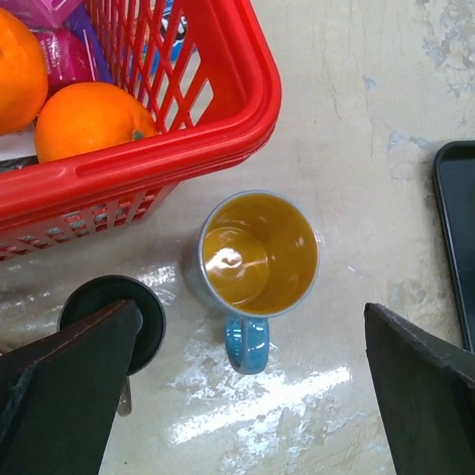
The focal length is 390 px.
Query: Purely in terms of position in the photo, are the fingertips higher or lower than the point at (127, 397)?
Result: Higher
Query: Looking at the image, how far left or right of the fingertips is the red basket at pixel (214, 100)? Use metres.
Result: Left 0.015 m
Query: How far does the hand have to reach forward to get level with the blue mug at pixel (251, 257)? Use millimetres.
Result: About 157 mm
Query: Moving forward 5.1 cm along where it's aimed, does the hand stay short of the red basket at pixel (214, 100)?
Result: Yes
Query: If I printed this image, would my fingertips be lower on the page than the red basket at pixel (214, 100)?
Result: Yes
